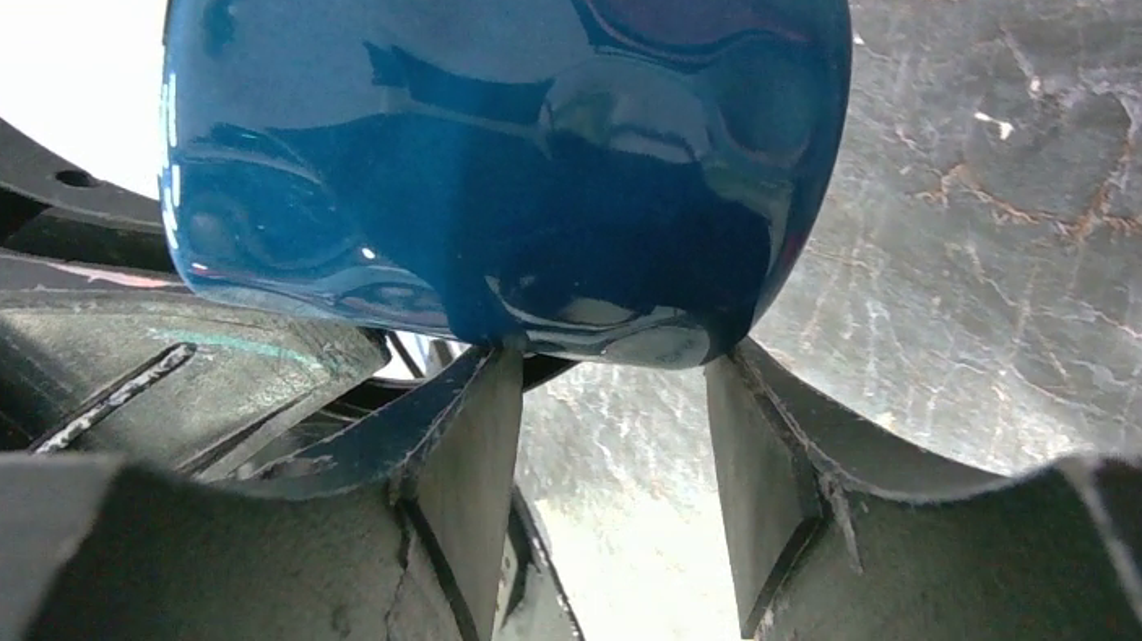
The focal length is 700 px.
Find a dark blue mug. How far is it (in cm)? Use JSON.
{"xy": [507, 81], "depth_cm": 8.8}
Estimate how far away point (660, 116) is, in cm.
9.4
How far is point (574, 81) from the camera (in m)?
0.09
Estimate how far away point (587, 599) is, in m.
0.33
